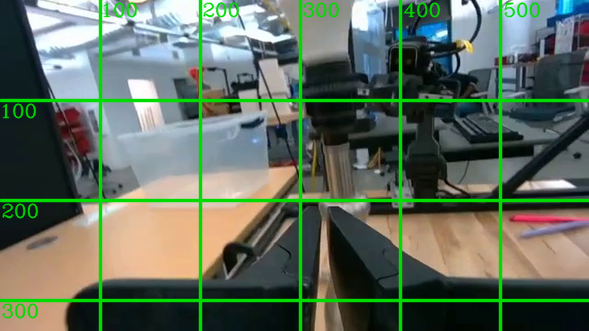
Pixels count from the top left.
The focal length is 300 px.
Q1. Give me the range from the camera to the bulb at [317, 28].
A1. 19.8cm

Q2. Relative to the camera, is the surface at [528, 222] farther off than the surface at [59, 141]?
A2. Nope

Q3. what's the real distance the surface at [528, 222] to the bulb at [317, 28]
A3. 65.9cm

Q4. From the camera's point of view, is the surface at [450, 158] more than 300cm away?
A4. Nope

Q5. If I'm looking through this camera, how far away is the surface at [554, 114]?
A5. 351.5cm

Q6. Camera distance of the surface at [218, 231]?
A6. 77.8cm

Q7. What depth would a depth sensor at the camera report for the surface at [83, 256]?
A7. 75.5cm

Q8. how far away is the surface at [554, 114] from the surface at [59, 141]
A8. 466.0cm

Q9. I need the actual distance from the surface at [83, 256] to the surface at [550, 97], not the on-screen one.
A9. 479.0cm

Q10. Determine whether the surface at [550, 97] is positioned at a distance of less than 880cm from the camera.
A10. Yep

